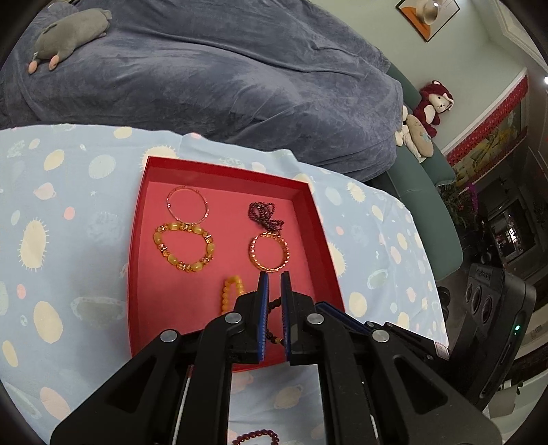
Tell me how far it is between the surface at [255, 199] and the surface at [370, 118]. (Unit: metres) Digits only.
1.054
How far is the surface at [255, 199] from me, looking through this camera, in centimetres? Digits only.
32.6
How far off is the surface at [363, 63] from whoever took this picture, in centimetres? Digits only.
98.9
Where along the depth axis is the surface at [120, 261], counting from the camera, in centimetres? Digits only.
18.8
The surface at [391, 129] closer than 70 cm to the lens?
no
